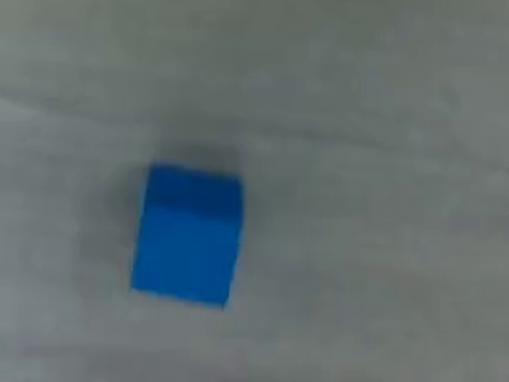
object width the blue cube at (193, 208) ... 1.0 inches.
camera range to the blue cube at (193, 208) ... 10.9 inches.
